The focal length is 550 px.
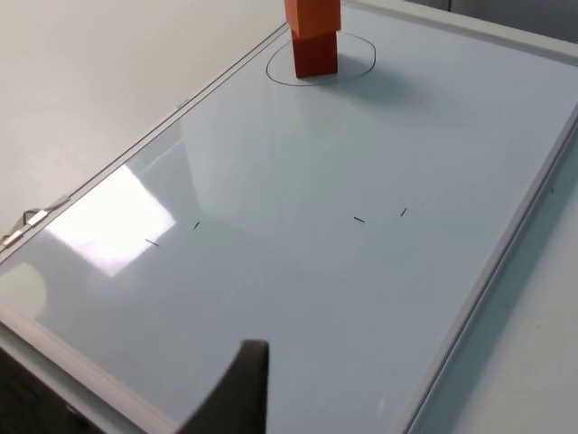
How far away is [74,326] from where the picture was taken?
445mm

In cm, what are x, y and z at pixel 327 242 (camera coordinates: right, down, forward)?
(3.5, 0.9, 48.5)

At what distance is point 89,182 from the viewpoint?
56.4 centimetres

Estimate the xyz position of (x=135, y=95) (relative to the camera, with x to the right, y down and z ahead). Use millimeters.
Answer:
(-184, -165, 667)

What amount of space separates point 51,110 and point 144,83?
0.370 ft

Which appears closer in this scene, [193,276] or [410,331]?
[410,331]

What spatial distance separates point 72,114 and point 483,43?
49.8 centimetres

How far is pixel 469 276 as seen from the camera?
452mm

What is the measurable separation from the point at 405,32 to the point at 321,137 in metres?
0.23

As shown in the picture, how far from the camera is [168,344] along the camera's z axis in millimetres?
428

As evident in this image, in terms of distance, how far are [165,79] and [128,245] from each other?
275 millimetres

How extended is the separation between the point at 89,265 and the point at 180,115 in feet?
0.72

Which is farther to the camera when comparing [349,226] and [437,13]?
[437,13]

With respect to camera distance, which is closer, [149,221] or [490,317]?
[490,317]

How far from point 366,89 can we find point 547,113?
193mm

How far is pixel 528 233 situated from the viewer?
0.48 meters

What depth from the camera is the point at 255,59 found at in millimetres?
689

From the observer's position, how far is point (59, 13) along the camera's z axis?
82.1 centimetres

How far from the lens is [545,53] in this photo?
65.7 cm

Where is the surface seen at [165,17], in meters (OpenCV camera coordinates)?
(-0.174, -0.306, 0.790)

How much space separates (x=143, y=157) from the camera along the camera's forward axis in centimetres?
58.0

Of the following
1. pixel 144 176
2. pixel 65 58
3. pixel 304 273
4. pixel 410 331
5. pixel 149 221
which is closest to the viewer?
pixel 410 331

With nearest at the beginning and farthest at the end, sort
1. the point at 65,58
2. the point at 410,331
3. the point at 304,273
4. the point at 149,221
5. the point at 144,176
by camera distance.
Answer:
the point at 410,331 < the point at 304,273 < the point at 149,221 < the point at 144,176 < the point at 65,58
